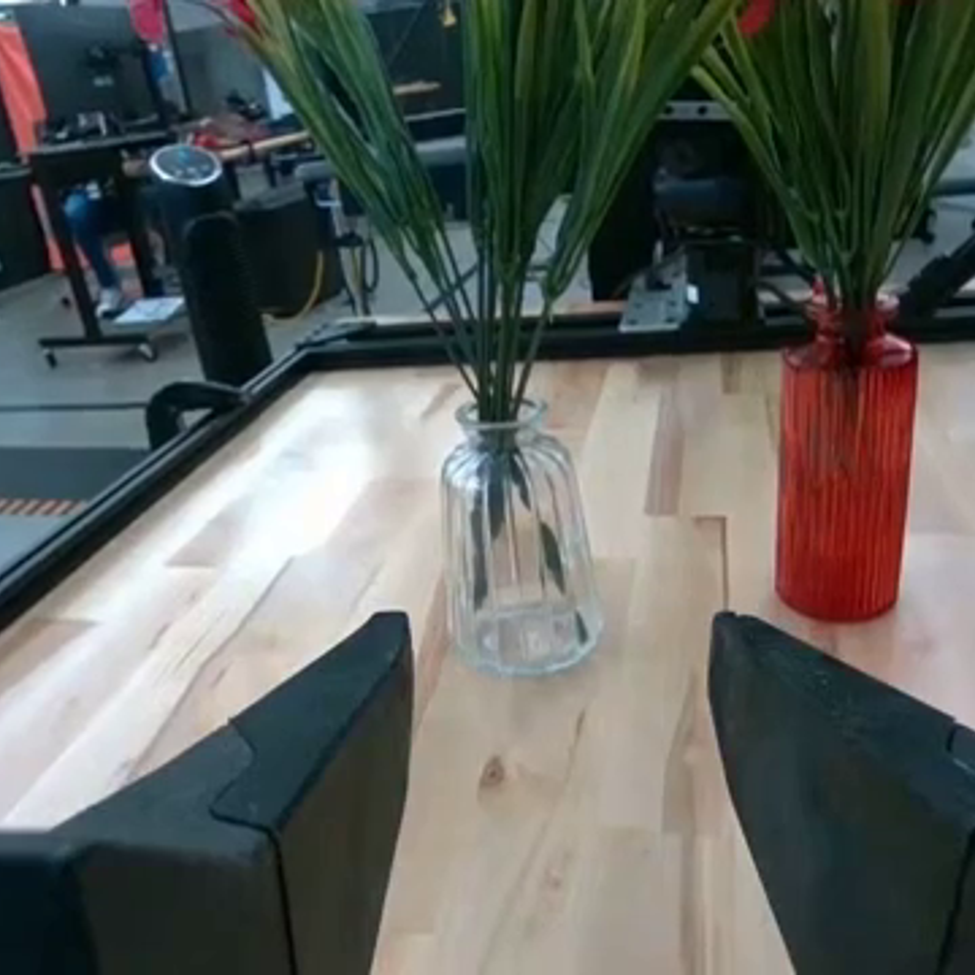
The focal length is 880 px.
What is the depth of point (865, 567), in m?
0.36
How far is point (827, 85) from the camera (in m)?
0.29
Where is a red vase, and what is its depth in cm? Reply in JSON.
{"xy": [846, 421], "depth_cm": 34.4}
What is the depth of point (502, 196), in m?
0.27
